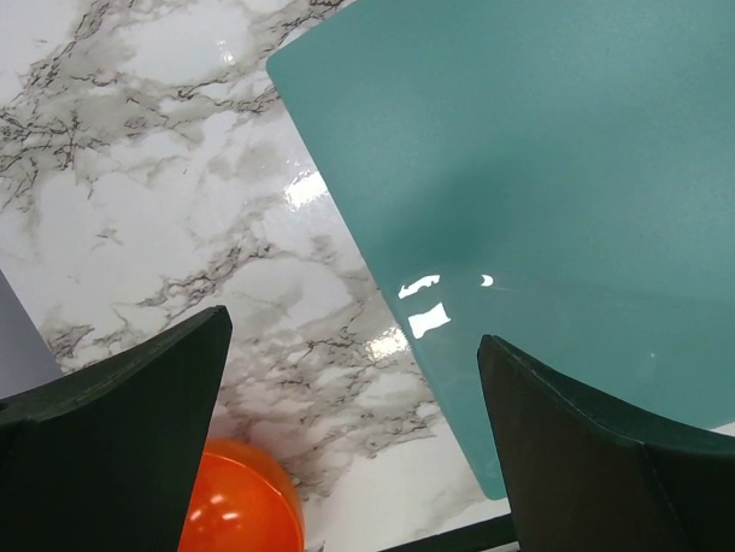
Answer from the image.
What depth does the camera see the orange ball at pixel (235, 510) at (centimetres)? Write numbers in words. Thirty-two centimetres
Find the depth of point (66, 166). I need it in centimetres. Write numbers in words. Thirty centimetres
Compare point (218, 545) with point (442, 178): which one is closer to the camera? Point (442, 178)
What distance is point (333, 248) from the camera at (centimetres)? Write numbers in words. Twenty-nine centimetres
If I'm looking through this camera, how far away is point (456, 210) (centimetres)? Write numbers in words. Twenty-seven centimetres
Looking at this photo, what's the depth of point (400, 401) (centimetres)? Write numbers in words. Thirty centimetres
